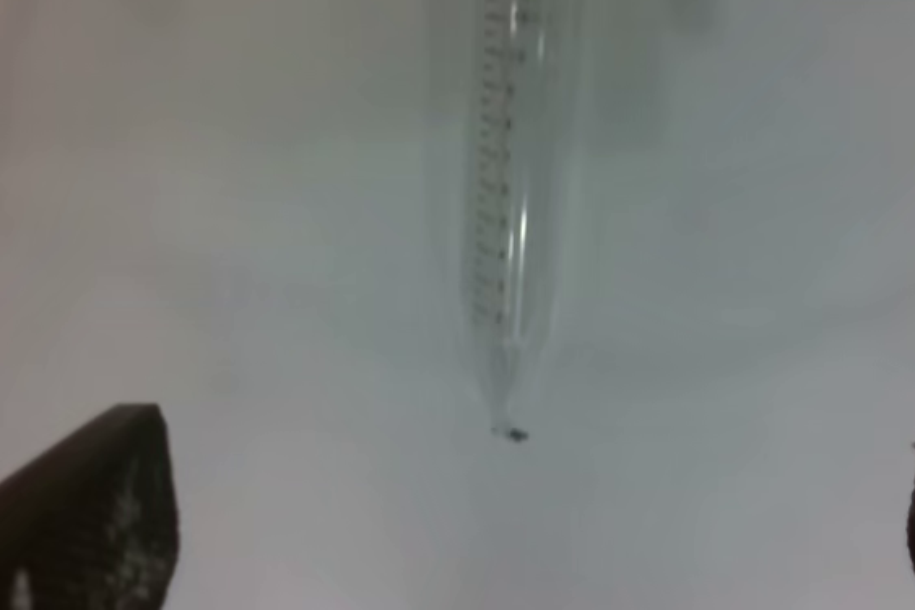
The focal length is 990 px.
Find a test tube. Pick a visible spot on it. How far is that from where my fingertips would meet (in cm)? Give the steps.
Where the fingertips would meet: pixel (534, 467), depth ≈ 12.0 cm
Test tube: pixel (519, 155), depth ≈ 20.2 cm
Forward = object depth - fingertip depth = 20.2 - 12.0 = 8.2 cm
Right of the fingertips ≈ -0.1 cm
Down from the fingertips ≈ -4.3 cm
Total distance = √(forward² + right² + down²) = √(8.2² + (-0.1)² + (-4.3)²) = 9.3 cm
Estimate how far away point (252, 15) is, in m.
0.19
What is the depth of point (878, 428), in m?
0.22
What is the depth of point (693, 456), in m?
0.22
